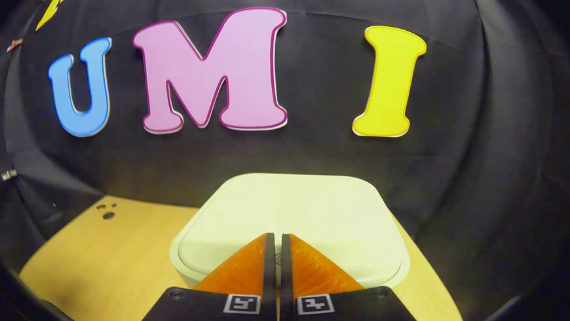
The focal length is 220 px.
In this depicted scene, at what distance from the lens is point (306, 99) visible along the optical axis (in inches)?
16.39

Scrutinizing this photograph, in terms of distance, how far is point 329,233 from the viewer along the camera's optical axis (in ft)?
0.578

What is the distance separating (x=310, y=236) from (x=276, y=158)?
332 millimetres

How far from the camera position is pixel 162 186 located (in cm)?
56.9

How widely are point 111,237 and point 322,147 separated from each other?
0.691m

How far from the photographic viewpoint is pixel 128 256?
0.390 meters

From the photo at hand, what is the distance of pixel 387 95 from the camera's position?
406 millimetres

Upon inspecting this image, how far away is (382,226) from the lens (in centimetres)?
18.0

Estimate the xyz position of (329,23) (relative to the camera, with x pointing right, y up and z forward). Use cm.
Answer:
(9.1, 30.5, 32.8)

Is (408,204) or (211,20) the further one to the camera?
(408,204)

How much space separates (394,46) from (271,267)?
48.0 centimetres

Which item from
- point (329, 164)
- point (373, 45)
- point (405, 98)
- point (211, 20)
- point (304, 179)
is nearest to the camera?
point (304, 179)

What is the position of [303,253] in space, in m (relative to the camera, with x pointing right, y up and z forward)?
(0.011, -0.065, 0.118)

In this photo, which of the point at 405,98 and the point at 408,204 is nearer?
the point at 405,98

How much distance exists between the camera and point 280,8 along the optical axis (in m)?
0.311

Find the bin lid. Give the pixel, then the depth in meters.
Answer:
[303, 209], 0.215 meters

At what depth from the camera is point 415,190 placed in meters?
0.566

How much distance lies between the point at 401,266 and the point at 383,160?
0.418 m
